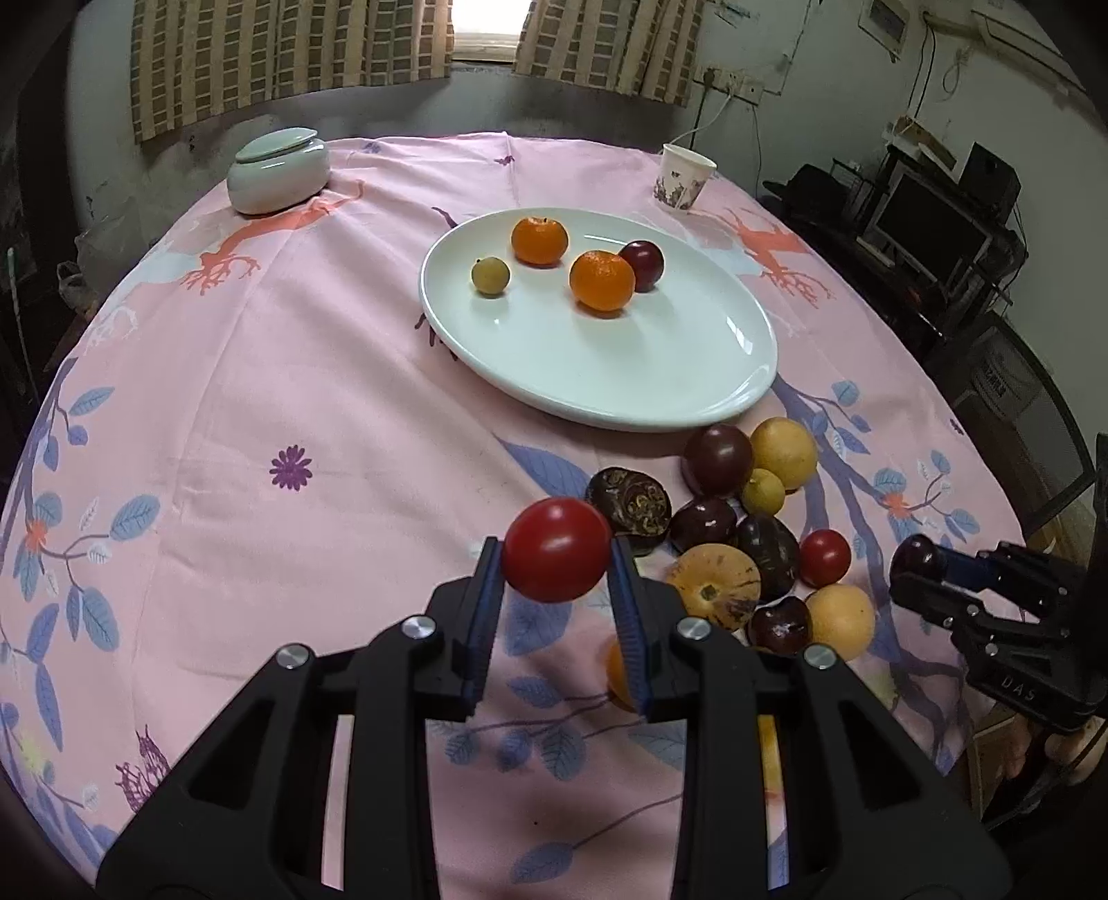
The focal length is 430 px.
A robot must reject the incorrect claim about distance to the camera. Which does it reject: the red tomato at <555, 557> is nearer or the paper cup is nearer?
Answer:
the paper cup is nearer
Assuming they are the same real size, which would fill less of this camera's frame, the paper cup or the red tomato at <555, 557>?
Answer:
the paper cup
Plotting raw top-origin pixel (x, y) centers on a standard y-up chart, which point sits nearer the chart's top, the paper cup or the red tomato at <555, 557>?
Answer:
the red tomato
